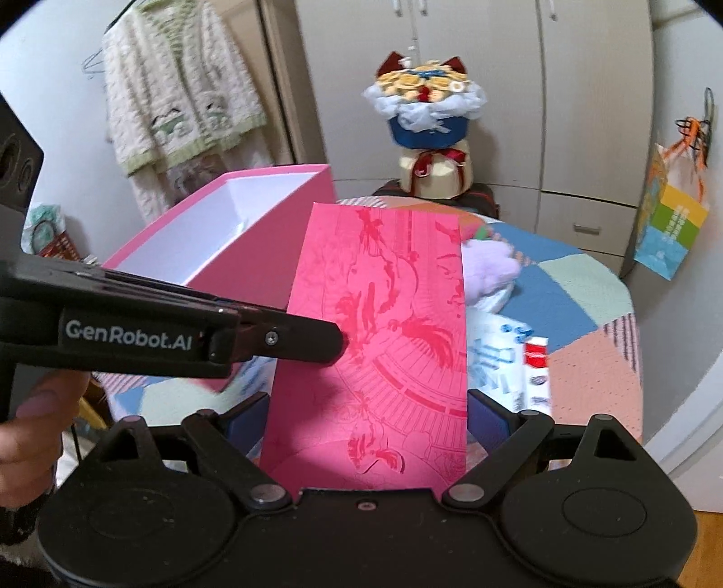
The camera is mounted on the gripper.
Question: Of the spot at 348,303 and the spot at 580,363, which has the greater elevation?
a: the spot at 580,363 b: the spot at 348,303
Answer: b: the spot at 348,303

